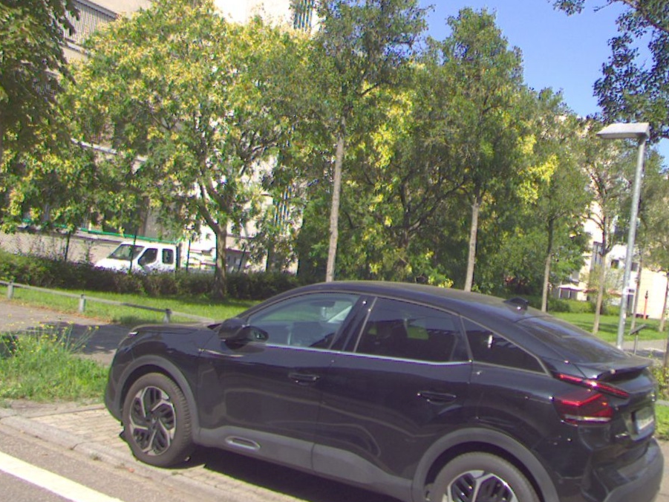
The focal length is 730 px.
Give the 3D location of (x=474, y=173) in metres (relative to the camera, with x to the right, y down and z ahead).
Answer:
(3.72, -1.96, 19.23)

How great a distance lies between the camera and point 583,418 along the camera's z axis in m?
3.88

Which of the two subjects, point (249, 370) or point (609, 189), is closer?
point (249, 370)

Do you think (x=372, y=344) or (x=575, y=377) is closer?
(x=575, y=377)

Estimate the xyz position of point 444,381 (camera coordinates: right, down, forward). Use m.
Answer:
(0.66, 0.74, 4.27)

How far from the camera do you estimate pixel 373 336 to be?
4.76 metres

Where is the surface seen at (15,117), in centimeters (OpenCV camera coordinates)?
(-352, -141, 859)

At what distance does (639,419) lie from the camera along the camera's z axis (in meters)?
4.15

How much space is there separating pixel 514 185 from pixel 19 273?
1411 centimetres

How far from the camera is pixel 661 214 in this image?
3305cm

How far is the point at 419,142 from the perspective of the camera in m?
19.3

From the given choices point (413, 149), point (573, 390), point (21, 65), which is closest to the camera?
point (573, 390)

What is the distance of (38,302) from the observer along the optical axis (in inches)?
616

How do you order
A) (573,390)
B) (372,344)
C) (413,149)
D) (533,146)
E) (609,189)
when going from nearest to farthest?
(573,390) < (372,344) < (413,149) < (533,146) < (609,189)

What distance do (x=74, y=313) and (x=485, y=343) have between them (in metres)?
12.0

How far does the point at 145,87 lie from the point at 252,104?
260cm

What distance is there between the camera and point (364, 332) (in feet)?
15.6

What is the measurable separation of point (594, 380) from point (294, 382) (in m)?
1.90

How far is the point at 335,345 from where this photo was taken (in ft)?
15.6

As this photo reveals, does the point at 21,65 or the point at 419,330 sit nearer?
the point at 419,330

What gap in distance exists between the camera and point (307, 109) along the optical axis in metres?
15.0

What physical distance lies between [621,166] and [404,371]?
27559 millimetres

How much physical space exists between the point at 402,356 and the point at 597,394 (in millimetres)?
1256
